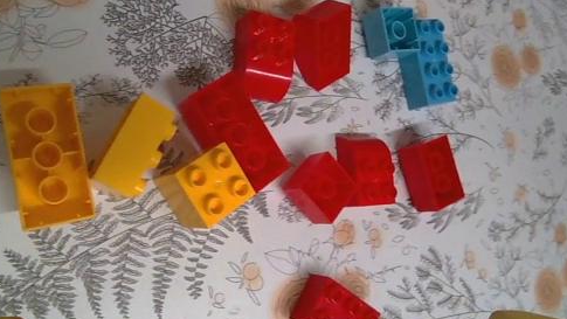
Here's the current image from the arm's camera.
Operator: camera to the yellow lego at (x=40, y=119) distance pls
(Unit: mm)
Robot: 208mm
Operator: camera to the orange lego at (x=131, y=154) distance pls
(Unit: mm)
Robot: 213mm
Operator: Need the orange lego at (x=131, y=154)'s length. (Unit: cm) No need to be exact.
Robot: 5cm
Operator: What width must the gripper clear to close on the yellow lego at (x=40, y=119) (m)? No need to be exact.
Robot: 0.03m
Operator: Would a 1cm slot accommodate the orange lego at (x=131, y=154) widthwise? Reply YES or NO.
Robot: NO
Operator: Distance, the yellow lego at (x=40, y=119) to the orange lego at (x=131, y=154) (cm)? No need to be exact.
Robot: 4cm
